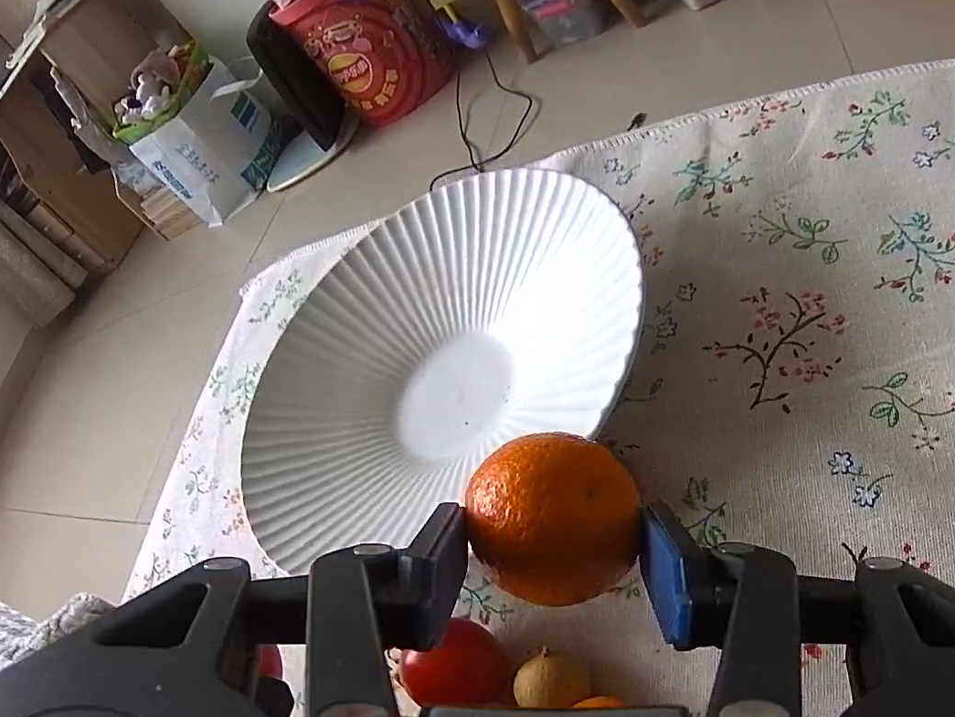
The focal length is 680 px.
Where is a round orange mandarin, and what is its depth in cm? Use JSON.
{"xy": [552, 528], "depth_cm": 12.8}
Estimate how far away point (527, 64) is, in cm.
118.2
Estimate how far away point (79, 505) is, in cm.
115.2
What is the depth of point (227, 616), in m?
0.07
